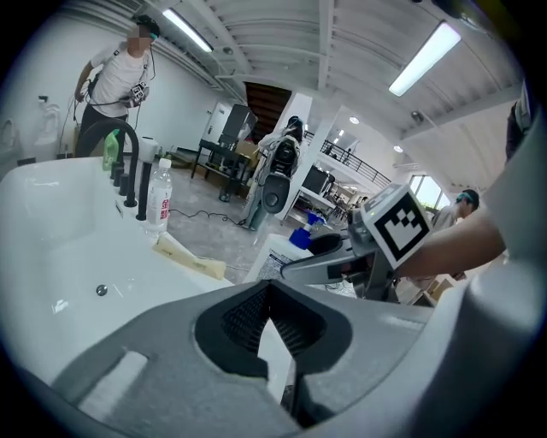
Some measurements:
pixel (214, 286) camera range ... 1.0 feet
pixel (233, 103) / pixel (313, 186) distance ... 14.9 feet
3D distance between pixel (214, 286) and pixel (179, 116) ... 15.1 feet
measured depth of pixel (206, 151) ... 13.9 feet
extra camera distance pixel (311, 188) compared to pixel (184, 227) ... 5.2 feet
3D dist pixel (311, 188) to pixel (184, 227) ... 8.3 feet
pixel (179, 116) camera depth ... 8.8 feet
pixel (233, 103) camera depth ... 12.9 feet
